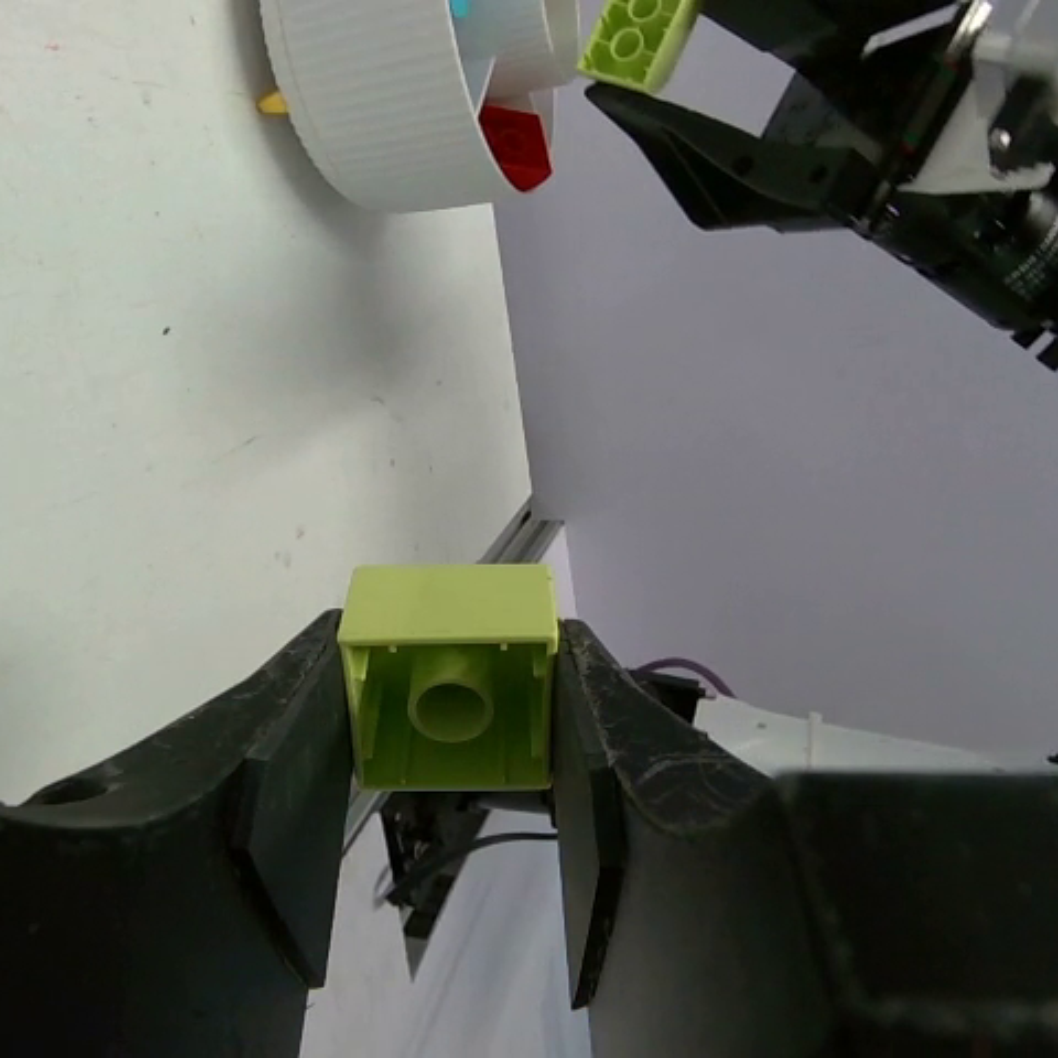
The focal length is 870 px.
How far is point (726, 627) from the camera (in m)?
0.78
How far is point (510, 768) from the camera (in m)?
0.14
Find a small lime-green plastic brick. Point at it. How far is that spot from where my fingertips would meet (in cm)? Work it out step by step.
Where the fingertips would meet: pixel (454, 635), depth ≈ 14.9 cm
Small lime-green plastic brick: pixel (446, 644), depth ≈ 13.1 cm
Ahead = object depth - fingertip depth = 13.1 - 14.9 = -1.8 cm
Right of the fingertips ≈ -0.1 cm
Down from the fingertips ≈ -0.1 cm
Straight-line distance = √(ahead² + right² + down²) = √((-1.8)² + (-0.1)² + (-0.1)²) = 1.8 cm
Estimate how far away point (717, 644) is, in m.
0.79
